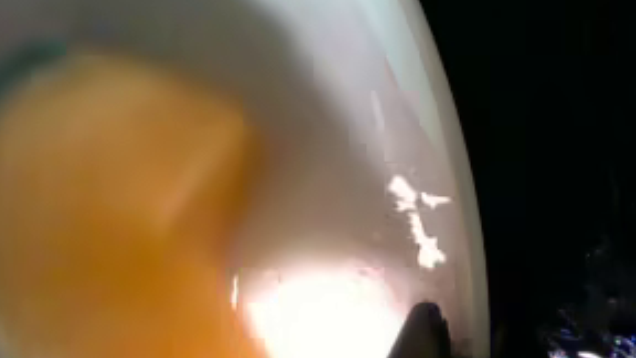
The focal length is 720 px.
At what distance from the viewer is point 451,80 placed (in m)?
0.096

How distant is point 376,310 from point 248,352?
0.076 ft

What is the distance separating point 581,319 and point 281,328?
0.155 feet

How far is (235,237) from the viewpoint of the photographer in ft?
0.386

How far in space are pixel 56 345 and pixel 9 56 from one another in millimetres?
45

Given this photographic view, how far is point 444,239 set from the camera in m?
0.102

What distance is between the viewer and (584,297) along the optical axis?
0.325ft

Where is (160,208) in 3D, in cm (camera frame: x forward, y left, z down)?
(11.5, 2.3, 0.4)

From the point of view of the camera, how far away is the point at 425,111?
9.8 cm

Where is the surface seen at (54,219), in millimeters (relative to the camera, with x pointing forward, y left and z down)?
(117, 38, 6)

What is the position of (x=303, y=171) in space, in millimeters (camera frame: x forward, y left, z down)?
(110, 2, -1)

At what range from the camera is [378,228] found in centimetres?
10.7

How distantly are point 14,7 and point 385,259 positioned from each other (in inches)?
2.75

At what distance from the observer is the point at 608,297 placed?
97 mm

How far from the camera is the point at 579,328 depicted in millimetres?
101

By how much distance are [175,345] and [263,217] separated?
0.024 metres

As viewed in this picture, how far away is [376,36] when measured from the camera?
9.8 cm
